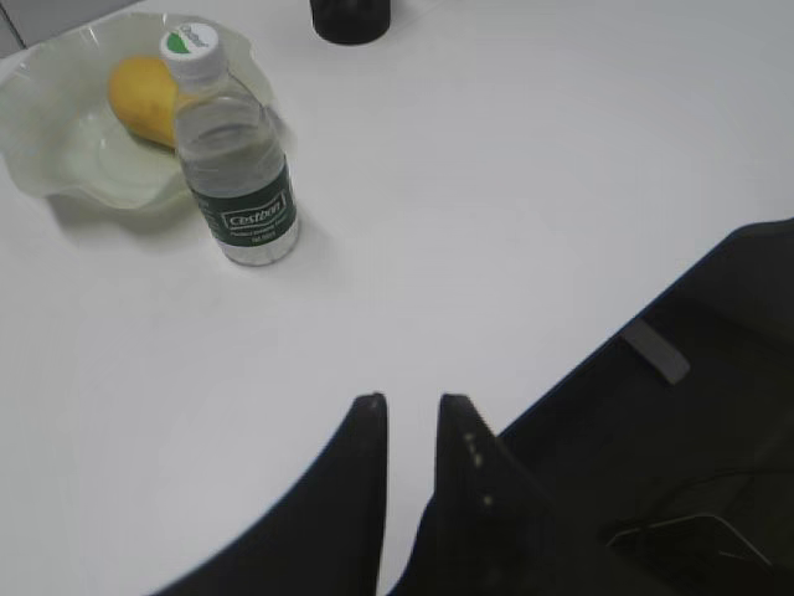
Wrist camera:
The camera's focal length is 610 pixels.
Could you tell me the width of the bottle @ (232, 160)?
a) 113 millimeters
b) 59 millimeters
b
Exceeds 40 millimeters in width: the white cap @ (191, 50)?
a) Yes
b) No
b
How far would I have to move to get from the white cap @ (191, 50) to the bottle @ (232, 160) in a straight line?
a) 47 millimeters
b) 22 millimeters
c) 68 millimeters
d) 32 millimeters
c
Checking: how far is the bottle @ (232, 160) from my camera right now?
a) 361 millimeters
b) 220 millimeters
a
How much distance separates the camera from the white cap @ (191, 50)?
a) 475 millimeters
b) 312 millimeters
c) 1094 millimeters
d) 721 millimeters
b
